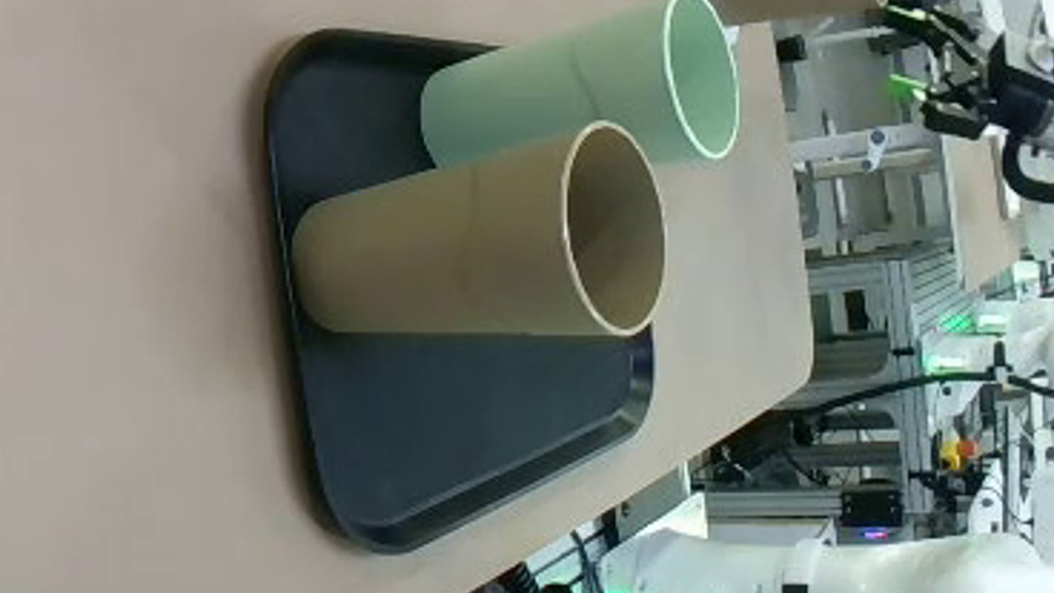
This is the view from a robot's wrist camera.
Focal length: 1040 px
[INFO] the tan cup at 534,236 camera depth: 387 mm.
[INFO] the tan cup at 534,236 length: 169 mm.
[INFO] width (the tan cup at 534,236): 71 mm.
[INFO] straight-line distance the green cup at 648,70 to the tray at 425,428: 222 mm.
[INFO] lens-to-tray distance: 548 mm.
